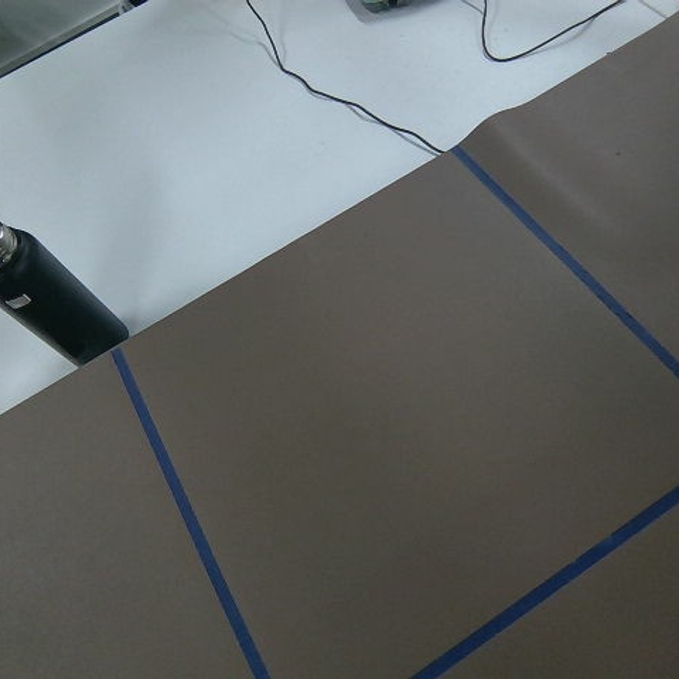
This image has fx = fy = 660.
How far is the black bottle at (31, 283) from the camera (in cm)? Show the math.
Real size ≈ 6.6 cm
Opposite edges: (6, 311), (55, 259)
Size in the image = √((55 − 6)² + (311 − 259)²) = 71 px
Distance from the camera = focal length × real size / size in the image = 660 × 6.6 / 71 = 61.4 cm
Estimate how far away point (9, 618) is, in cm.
52.8
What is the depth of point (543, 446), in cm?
52.8
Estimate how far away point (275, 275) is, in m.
0.650
